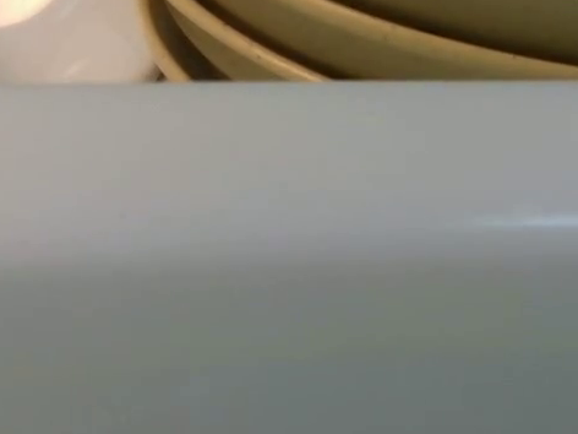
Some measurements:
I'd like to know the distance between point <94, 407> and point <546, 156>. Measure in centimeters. 7.2
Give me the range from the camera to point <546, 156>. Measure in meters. 0.140
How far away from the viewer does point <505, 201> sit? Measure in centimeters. 13.4
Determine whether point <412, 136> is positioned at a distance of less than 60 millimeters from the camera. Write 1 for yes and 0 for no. 0
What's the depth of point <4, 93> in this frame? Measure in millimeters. 151
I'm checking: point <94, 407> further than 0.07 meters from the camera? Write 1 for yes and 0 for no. 1
